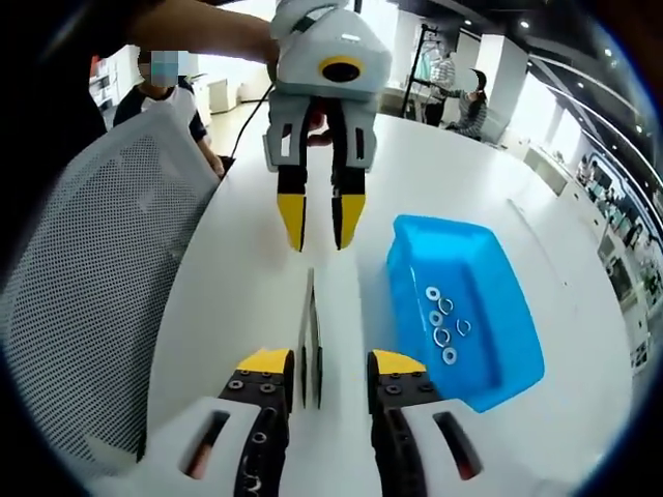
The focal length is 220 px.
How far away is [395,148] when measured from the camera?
42.2 cm

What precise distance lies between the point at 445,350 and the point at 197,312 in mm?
218

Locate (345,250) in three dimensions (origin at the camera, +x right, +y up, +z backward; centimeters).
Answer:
(1.2, 0.3, -22.3)

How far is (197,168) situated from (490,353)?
1.365ft

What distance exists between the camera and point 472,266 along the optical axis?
21.3 cm

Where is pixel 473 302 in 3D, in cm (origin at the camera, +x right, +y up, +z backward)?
(14.6, -5.2, -19.1)

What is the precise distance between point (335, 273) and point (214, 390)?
0.483ft

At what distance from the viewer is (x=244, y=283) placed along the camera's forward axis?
0.19 m

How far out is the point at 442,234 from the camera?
7.71 inches

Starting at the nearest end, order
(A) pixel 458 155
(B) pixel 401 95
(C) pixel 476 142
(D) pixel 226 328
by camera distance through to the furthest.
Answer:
(D) pixel 226 328
(A) pixel 458 155
(C) pixel 476 142
(B) pixel 401 95

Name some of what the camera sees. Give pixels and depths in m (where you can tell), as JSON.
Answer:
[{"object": "grey mesh chair", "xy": [94, 269]}, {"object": "tweezers", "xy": [314, 329], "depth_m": 0.166}]

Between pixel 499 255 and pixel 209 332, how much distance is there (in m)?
0.28

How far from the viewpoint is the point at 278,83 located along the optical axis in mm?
113

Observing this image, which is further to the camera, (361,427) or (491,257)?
(491,257)

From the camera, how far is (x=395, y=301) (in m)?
0.18

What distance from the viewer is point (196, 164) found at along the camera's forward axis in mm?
246

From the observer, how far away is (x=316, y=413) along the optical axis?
124mm

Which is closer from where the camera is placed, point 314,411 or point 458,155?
point 314,411
